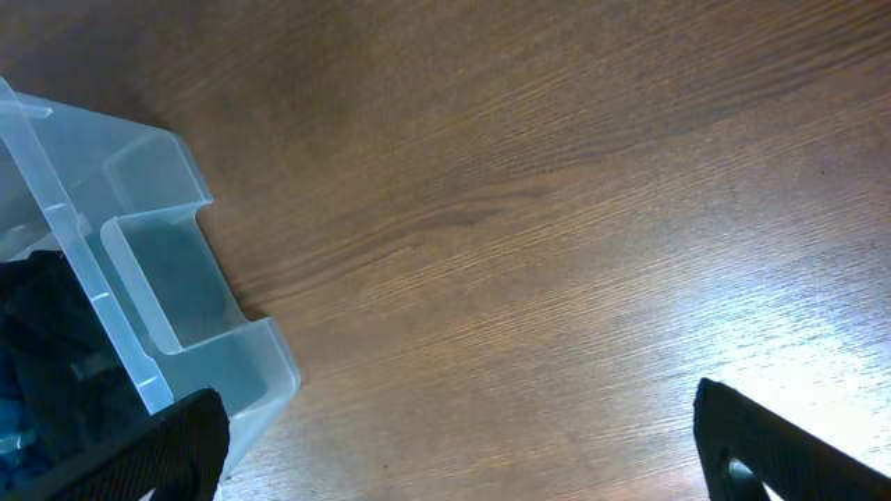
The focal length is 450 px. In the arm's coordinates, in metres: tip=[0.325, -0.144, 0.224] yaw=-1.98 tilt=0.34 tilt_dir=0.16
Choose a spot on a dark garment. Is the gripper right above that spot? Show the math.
Dark garment: at (81, 405)
Where the gripper would land: (505, 252)
Gap right in the picture ≈ -0.291 m
Gap up in the picture ≈ -0.108 m
Picture right, in the arm's axes = (cos(yaw), sin(yaw)) = (cos(-1.98), sin(-1.98)) = (-0.398, -0.917)
Picture up, in the arm's axes = (-sin(yaw), cos(yaw)) = (0.917, -0.398)
Move = gap right × picture right + gap up × picture up = -0.291 × (-0.398, -0.917) + (-0.108) × (0.917, -0.398) = (0.017, 0.310) m
Goal = tip + move = (0.325, -0.144) + (0.017, 0.310) = (0.342, 0.166) m
Length of the move = √(0.017² + 0.310²) = 0.310 m
Lined up (within 0.02 m)? 0.310 ≥ 0.02, so no
